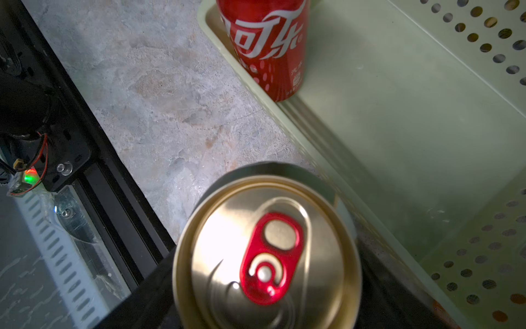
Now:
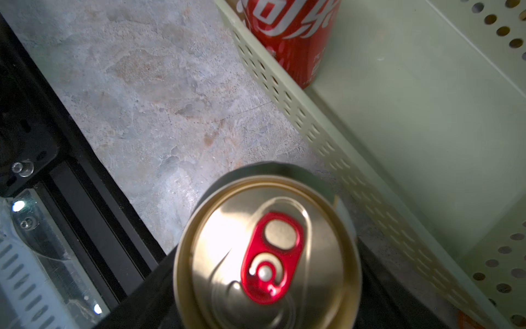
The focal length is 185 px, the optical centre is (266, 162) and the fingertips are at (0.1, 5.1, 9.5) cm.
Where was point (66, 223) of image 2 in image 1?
[95, 213]
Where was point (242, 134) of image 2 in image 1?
[238, 138]
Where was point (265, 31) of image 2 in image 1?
[246, 54]
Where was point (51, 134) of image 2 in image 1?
[86, 141]
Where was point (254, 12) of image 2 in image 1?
[235, 40]
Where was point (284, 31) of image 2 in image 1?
[259, 54]
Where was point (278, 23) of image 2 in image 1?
[253, 48]
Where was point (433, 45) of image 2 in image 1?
[409, 52]
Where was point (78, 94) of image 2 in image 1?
[106, 108]
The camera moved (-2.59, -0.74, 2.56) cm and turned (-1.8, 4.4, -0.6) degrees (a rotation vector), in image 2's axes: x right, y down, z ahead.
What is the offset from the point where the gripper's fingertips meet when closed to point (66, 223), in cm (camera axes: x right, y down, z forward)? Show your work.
Same point in image 1: (95, 213)
Lens distortion: small
Without the rotation = (95, 213) rotated by (1.8, -4.4, 0.6) degrees = (68, 209)
Shift in y = 209 - 223 = -14 px
Pixels from centre = 209 - 162 = 47 px
Depth = (focal length * move down - pixels from centre * move ahead) / shift = (185 * (-0.74) - 47 * 2.56) / (-14) = (-136.9 - 120.32) / (-14) = -257.22 / (-14) = 18.4 cm
Right of the camera ≈ -20.0 cm
Down from the camera ≈ 5.7 cm
From the fingertips = (right, down, depth) - fingertips = (-20.0, 5.7, 18.4) - (0.1, 5.1, 9.5) = (-20.1, 0.6, 8.9) cm
Between the fingers? no
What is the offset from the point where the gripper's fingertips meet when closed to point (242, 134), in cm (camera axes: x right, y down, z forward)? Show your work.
Same point in image 1: (238, 138)
Lens distortion: small
Without the rotation = (238, 138) rotated by (1.8, -4.4, 0.6) degrees = (223, 131)
Shift in x = 223 - 242 = -19 px
Pixels from centre = 223 - 266 = -43 px
Depth = (focal length * move right - pixels from centre * move ahead) / shift = (185 * (-2.59) - (-43) * 2.56) / (-19) = (-479.15 - (-110.08)) / (-19) = -369.07 / (-19) = 19.4 cm
Right of the camera ≈ -2.5 cm
Down from the camera ≈ -2.7 cm
From the fingertips = (right, down, depth) - fingertips = (-2.5, -2.7, 19.4) - (0.1, 5.1, 9.5) = (-2.6, -7.8, 9.9) cm
Between the fingers? no
